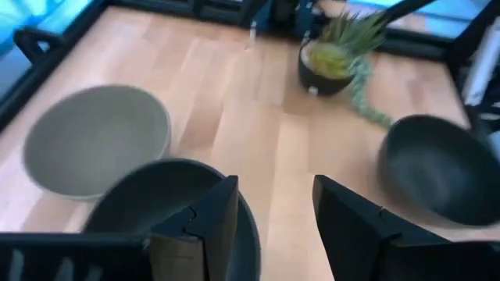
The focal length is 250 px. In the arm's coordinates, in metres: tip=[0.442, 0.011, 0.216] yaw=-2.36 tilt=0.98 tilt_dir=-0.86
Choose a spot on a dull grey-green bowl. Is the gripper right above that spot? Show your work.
Dull grey-green bowl: at (99, 135)
Going straight down, the gripper lands at: (250, 252)
Gap right in the picture ~ -0.196 m
Gap up in the picture ~ 0.155 m
Picture right, in the arm's axes = (cos(yaw), sin(yaw)) = (cos(-2.36), sin(-2.36)) = (-0.710, -0.704)
Picture up, in the arm's axes = (-sin(yaw), cos(yaw)) = (0.704, -0.710)
Move = gap right * picture right + gap up * picture up = -0.196 * (-0.710, -0.704) + 0.155 * (0.704, -0.710) = (0.248, 0.028) m
Target = tip + move = (0.442, 0.011) + (0.248, 0.028) = (0.690, 0.039) m
Length of the move = sqrt(0.248**2 + 0.028**2) = 0.250 m
Lined up (within 0.02 m)? 0.250 >= 0.02, so no
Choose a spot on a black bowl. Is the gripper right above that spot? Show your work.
Black bowl: at (162, 187)
Going straight down, the gripper lands at: (250, 252)
Gap right in the picture ~ -0.087 m
Gap up in the picture ~ 0.062 m
Picture right, in the arm's axes = (cos(yaw), sin(yaw)) = (cos(-2.36), sin(-2.36)) = (-0.710, -0.704)
Picture up, in the arm's axes = (-sin(yaw), cos(yaw)) = (0.704, -0.710)
Move = gap right * picture right + gap up * picture up = -0.087 * (-0.710, -0.704) + 0.062 * (0.704, -0.710) = (0.105, 0.017) m
Target = tip + move = (0.442, 0.011) + (0.105, 0.017) = (0.547, 0.028) m
Length of the move = sqrt(0.105**2 + 0.017**2) = 0.106 m
Lined up (within 0.02 m)? 0.106 >= 0.02, so no
